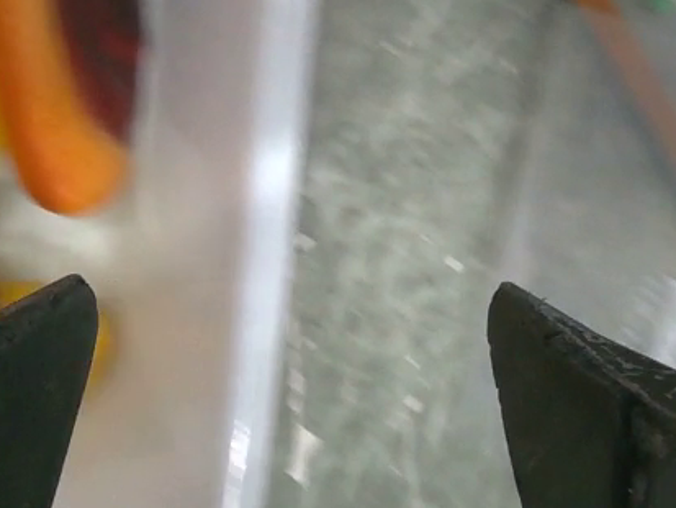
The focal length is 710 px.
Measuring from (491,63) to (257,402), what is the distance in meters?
0.29

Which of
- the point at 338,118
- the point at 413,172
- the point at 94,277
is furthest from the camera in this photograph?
the point at 413,172

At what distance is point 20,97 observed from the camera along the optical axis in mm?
232

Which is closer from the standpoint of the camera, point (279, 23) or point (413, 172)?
point (279, 23)

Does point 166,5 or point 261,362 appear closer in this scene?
point 261,362

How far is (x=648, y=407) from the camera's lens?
0.275 feet

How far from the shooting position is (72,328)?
5.32 inches

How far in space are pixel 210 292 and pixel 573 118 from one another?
0.34 metres

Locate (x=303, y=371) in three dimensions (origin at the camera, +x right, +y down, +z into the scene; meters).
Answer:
(-0.020, 0.068, 0.422)

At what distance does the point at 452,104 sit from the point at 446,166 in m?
0.04

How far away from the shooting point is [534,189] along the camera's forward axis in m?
0.48

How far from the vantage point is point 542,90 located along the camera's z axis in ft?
1.54

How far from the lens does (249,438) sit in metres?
0.24

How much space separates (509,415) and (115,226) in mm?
232

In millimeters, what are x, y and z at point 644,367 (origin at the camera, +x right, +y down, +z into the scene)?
(42, 15, 99)

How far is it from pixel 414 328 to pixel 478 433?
0.11 metres

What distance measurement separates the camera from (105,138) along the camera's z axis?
25.6cm

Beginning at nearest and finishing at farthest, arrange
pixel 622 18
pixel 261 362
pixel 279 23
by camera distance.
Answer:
pixel 279 23, pixel 261 362, pixel 622 18

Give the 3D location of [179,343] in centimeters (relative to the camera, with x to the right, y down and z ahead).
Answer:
(-6.0, 3.3, 26.9)

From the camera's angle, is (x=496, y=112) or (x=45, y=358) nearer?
(x=45, y=358)

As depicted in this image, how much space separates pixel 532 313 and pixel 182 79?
0.621 feet

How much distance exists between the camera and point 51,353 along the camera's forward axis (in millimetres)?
124

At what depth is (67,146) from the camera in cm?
24.3
